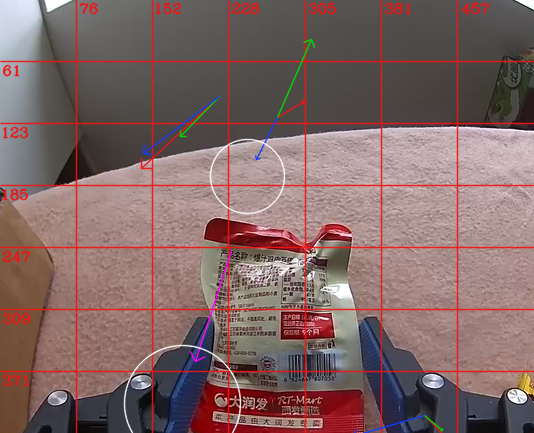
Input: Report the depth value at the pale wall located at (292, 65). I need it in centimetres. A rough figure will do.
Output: 59
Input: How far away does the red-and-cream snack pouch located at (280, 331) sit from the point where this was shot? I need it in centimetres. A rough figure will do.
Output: 11
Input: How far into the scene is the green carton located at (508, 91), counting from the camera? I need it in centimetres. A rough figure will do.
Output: 59
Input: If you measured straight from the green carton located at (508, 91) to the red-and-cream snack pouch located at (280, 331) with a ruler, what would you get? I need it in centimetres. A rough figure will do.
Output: 91
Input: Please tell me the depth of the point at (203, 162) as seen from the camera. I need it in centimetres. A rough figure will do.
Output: 22
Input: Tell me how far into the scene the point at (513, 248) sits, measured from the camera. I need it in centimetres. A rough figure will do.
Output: 15
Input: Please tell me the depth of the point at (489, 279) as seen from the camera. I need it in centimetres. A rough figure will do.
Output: 13
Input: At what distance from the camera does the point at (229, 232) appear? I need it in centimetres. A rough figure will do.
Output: 14
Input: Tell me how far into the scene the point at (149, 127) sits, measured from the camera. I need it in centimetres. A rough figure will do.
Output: 63
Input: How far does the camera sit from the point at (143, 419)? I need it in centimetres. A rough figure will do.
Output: 6
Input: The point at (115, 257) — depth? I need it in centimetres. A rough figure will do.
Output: 17
